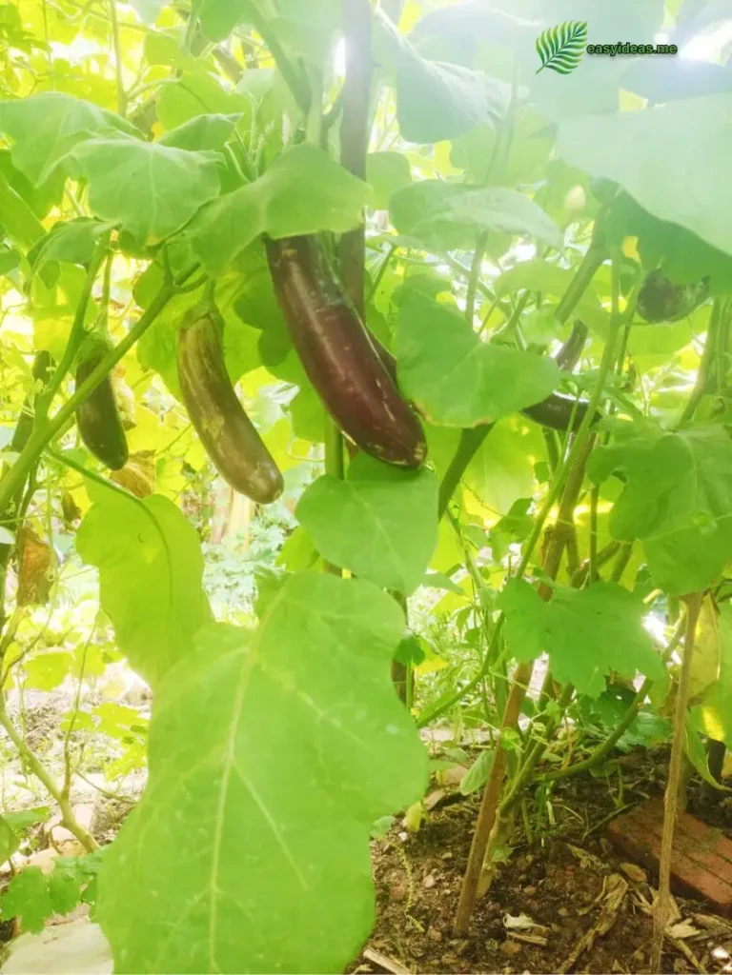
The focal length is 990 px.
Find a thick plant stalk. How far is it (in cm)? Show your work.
Position in the image: (553, 566)
Endpoints: (459, 936), (616, 253)
Size in pixels = sqrt((616 - 459)^2 + (936 - 253)^2) = 701 px
True size ≈ 75.2 cm
Depth = focal length * true size / size in pixels = 990 * 75.2 / 701 = 106.2 cm
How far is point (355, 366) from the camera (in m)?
0.80
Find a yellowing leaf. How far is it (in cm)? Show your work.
Position in the image: (705, 651)
Endpoints: (697, 702), (710, 597)
Size in pixels = sqrt((710 - 697)^2 + (702 - 597)^2) = 106 px
True size ≈ 11.1 cm
Depth = focal length * true size / size in pixels = 990 * 11.1 / 106 = 103.7 cm
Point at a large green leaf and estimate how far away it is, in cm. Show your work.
Position in the image: (145, 575)
Endpoints: (119, 491), (172, 665)
Size in pixels = sqrt((172 - 119)^2 + (665 - 491)^2) = 182 px
True size ≈ 18.6 cm
Depth = focal length * true size / size in pixels = 990 * 18.6 / 182 = 101.2 cm
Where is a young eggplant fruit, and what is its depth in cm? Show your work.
Position in the image: (342, 355)
Endpoints: (276, 240), (405, 466)
Size in pixels = sqrt((405 - 276)^2 + (466 - 240)^2) = 260 px
True size ≈ 21.1 cm
Depth = focal length * true size / size in pixels = 990 * 21.1 / 260 = 80.3 cm
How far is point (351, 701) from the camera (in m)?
0.72
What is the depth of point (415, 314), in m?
0.81
